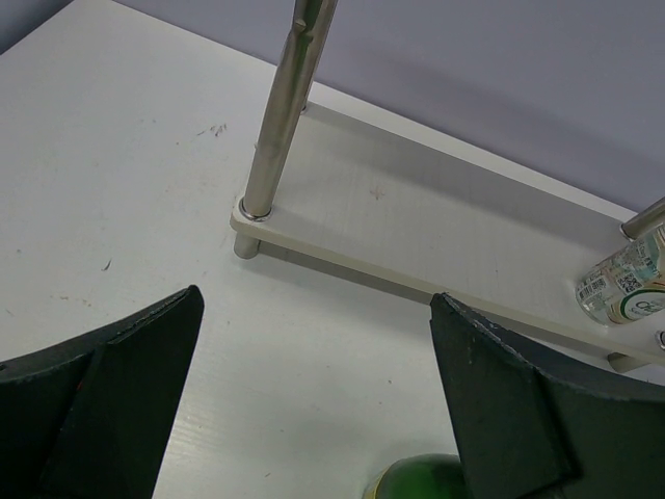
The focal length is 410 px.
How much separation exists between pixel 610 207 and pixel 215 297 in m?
0.656

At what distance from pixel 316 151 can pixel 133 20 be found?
0.357m

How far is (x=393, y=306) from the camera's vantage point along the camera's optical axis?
16.95 inches

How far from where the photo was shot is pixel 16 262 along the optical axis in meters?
0.337

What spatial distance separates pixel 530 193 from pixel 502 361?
1.566ft

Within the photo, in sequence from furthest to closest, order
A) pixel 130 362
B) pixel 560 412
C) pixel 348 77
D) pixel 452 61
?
pixel 348 77, pixel 452 61, pixel 130 362, pixel 560 412

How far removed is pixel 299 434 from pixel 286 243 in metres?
0.160

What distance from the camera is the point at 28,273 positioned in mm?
335

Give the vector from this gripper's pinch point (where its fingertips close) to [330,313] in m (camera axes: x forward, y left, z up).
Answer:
(0.253, -0.006, -0.043)

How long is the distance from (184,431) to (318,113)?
1.135 feet

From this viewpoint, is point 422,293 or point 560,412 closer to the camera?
point 560,412

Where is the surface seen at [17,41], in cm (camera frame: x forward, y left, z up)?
(49.0, 38.2, 25.7)

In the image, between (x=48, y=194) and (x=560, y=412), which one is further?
(x=48, y=194)

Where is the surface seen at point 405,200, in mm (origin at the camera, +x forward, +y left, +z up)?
(428, -79, 55)

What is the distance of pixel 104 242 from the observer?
14.55 inches

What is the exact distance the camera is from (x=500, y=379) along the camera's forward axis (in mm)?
89

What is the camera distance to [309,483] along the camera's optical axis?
1.036 feet

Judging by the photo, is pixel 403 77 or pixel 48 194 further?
pixel 403 77

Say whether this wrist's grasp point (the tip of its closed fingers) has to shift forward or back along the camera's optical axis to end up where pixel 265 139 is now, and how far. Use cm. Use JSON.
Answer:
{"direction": "forward", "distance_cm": 13.9}

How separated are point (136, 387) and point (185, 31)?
607mm

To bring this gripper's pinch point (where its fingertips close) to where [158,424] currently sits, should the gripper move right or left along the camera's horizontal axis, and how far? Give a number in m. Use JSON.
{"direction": "left", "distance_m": 0.043}

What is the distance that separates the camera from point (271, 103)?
26.5cm

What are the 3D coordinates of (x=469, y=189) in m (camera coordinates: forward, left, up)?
(0.470, -0.160, 0.072)

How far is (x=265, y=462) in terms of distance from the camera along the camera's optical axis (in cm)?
31.4

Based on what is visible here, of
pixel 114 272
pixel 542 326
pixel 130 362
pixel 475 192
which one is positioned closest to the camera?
pixel 130 362

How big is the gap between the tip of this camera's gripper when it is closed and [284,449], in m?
0.226

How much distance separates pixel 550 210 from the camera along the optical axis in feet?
1.635
